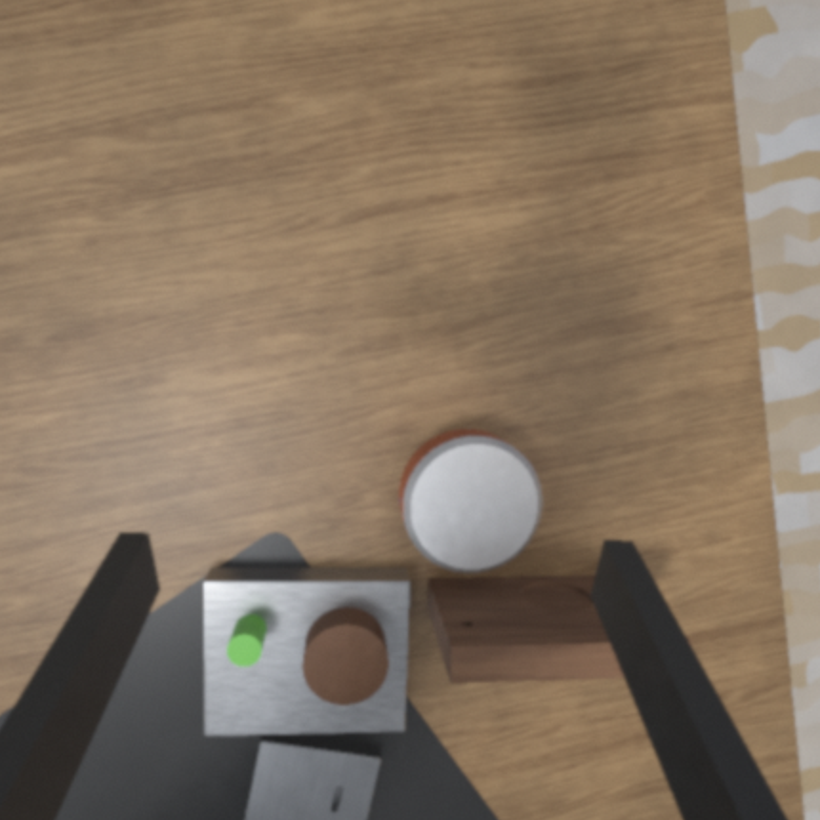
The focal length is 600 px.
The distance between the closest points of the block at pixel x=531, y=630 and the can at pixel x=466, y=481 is 0.016 meters.
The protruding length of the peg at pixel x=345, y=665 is 0.023 meters.
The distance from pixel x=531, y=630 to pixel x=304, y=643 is 0.140 meters.
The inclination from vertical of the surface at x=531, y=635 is 1°.
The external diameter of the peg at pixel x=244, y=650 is 0.020 meters.
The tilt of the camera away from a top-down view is 10°.
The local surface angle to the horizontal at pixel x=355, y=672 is 0°.
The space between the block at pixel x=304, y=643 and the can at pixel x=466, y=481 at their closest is 0.020 meters.
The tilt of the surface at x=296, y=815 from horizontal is 0°.
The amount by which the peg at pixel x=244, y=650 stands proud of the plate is 0.025 meters.
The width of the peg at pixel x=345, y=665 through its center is 0.051 meters.
